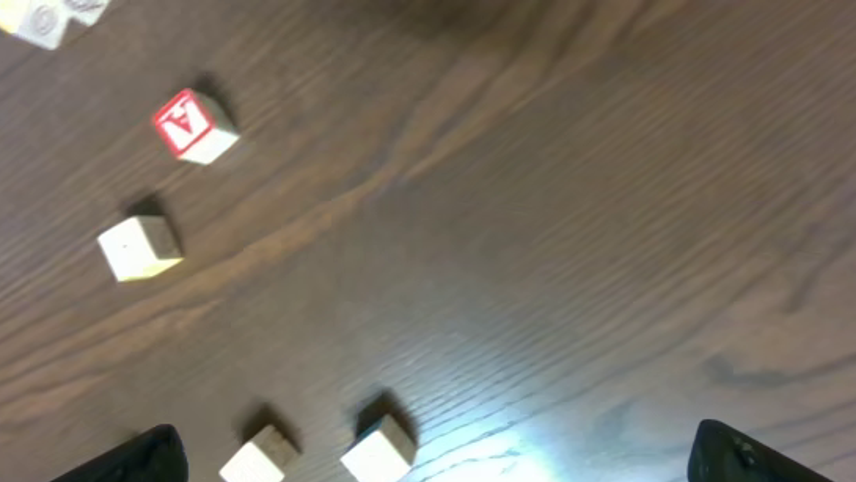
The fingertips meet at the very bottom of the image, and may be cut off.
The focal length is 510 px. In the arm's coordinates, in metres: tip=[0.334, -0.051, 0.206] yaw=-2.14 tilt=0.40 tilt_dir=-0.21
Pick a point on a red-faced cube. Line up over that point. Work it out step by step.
Red-faced cube: pixel (193, 129)
Spot straight below the gripper: (482, 318)
Offset right in the picture ≈ -0.166 m
Offset up in the picture ≈ 0.110 m
Picture right, in the arm's axes = (cos(yaw), sin(yaw)) = (cos(-2.14), sin(-2.14)) = (-0.539, -0.842)
Picture up, in the arm's axes = (-sin(yaw), cos(yaw)) = (0.842, -0.539)
Move = offset right × picture right + offset up × picture up = -0.166 × (-0.539, -0.842) + 0.110 × (0.842, -0.539) = (0.182, 0.080) m
Target = tip + move = (0.334, -0.051) + (0.182, 0.080) = (0.516, 0.029) m
Distance to move = √(0.182² + 0.080²) = 0.199 m
Lined up already (within 0.02 m)? 0.199 ≥ 0.02, so no
